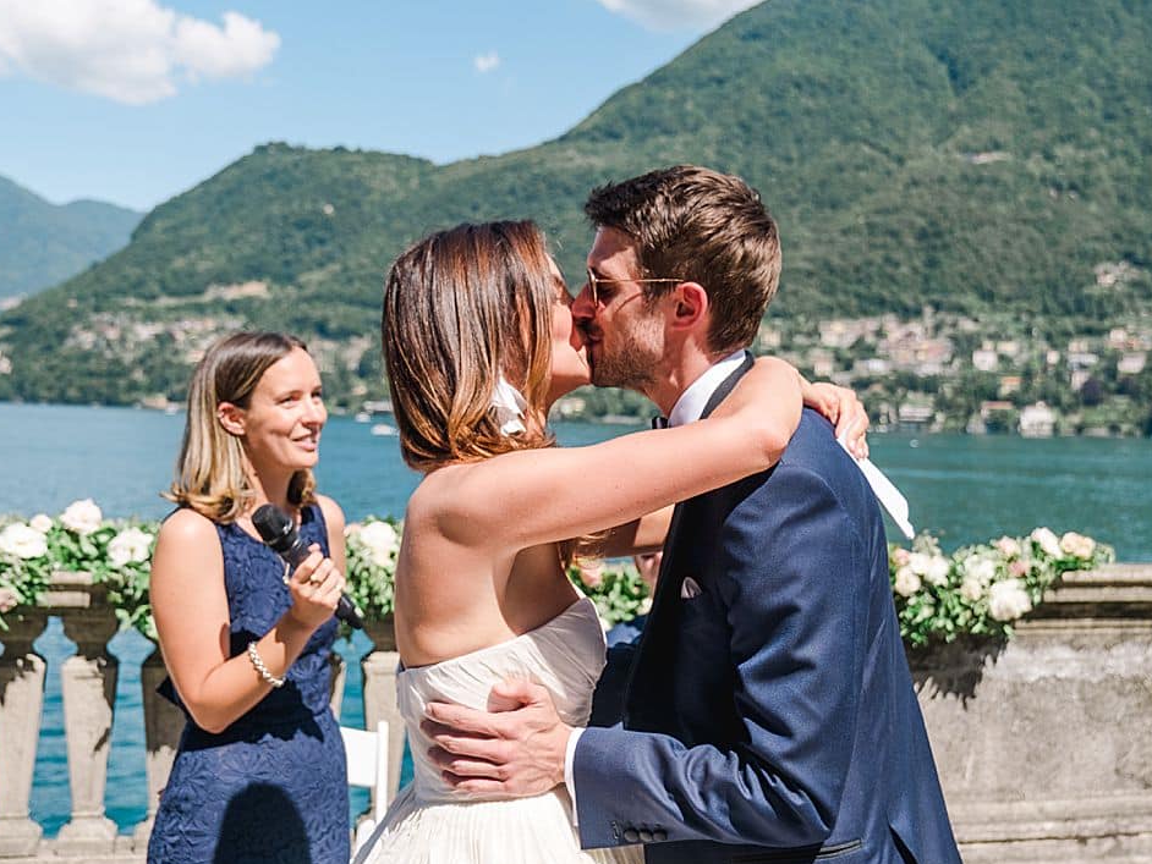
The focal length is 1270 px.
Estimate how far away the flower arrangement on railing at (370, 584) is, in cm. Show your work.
Edges: (377, 517), (370, 637)
Real span ≈ 38.3 cm
Apparent span = √((377 - 370)² + (637 - 517)²) = 120 px
Distance = focal length · real span / apparent span = 1270 · 38.3 / 120 = 405.3 cm
